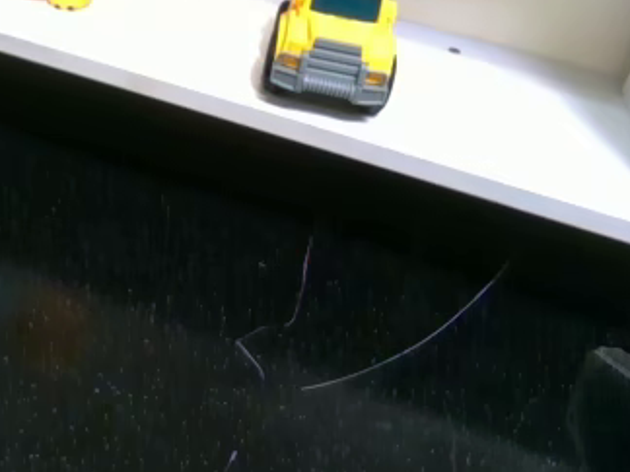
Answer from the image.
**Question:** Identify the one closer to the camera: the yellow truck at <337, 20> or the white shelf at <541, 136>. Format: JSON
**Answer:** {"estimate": "yellow truck"}

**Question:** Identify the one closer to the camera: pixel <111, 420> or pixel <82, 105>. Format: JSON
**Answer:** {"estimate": "pixel <111, 420>"}

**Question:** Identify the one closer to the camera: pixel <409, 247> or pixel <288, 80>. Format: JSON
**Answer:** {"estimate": "pixel <288, 80>"}

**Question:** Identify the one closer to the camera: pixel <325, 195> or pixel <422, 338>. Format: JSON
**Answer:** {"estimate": "pixel <422, 338>"}

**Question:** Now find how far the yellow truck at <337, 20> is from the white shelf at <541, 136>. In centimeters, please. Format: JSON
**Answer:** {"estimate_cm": 13.3}

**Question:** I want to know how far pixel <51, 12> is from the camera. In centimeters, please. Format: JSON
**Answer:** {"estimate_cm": 34.5}

